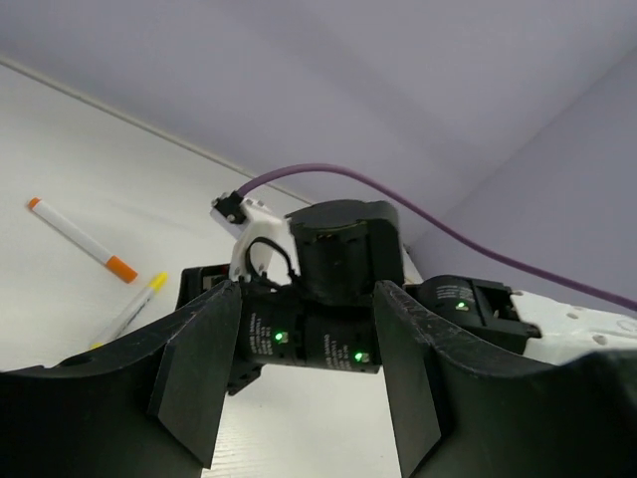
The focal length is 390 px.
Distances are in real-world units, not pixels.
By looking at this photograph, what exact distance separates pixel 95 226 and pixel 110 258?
0.050m

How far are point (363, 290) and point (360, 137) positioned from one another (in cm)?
60.2

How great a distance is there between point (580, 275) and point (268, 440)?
70.3 centimetres

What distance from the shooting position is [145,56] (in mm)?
571

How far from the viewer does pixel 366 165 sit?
2.782 feet

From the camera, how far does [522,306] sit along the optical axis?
0.260m

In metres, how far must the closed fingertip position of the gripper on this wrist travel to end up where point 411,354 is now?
0.065

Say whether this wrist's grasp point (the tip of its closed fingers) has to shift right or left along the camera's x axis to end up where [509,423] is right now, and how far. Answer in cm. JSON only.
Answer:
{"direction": "right", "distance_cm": 3.0}

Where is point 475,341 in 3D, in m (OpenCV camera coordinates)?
(0.034, 0.021, 0.086)

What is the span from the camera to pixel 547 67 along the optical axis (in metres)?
0.794

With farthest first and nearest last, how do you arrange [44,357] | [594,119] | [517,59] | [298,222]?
[594,119] → [517,59] → [44,357] → [298,222]

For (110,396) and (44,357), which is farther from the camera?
(44,357)

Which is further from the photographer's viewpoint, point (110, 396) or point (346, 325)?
point (346, 325)

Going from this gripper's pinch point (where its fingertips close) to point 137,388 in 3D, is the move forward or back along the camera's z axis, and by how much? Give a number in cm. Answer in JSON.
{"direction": "back", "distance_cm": 8.0}

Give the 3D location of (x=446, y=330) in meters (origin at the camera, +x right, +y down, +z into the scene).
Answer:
(0.030, 0.020, 0.093)

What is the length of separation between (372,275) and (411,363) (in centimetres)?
15.4

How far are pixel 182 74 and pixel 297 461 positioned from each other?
0.564m

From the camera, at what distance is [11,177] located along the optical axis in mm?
384

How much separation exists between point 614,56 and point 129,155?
0.970m

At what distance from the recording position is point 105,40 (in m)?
0.541

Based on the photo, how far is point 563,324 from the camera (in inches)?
9.75

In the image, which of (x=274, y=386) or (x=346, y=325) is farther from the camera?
(x=274, y=386)

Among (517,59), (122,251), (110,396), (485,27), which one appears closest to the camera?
(110,396)

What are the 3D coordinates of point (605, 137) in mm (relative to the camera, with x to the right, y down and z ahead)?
(592, -222, 802)

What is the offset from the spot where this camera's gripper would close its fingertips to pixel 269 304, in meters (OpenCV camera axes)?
(-0.031, 0.025, 0.123)

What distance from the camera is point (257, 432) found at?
0.377m

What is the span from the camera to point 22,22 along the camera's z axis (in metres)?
0.502
